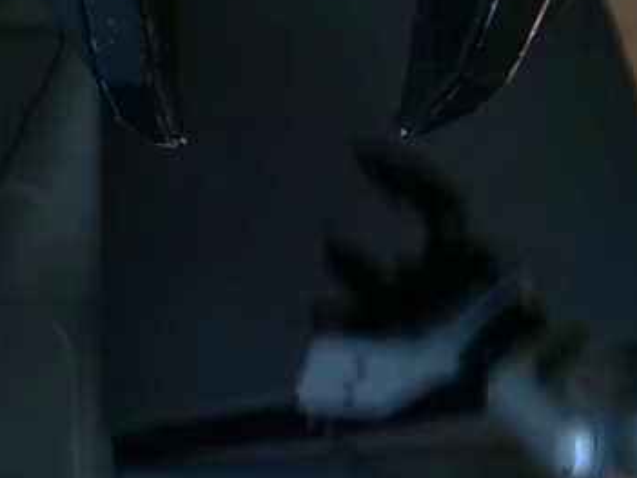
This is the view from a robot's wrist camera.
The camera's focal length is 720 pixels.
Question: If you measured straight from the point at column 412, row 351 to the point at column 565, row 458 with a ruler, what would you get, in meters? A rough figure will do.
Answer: 0.08 meters

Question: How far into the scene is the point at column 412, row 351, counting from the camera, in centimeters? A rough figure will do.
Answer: 38 centimeters

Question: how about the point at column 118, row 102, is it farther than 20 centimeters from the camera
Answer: No

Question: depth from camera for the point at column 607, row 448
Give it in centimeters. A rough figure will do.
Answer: 35 centimeters

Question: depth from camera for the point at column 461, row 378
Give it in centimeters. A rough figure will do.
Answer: 38 centimeters

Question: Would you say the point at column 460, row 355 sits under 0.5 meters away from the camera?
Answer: Yes

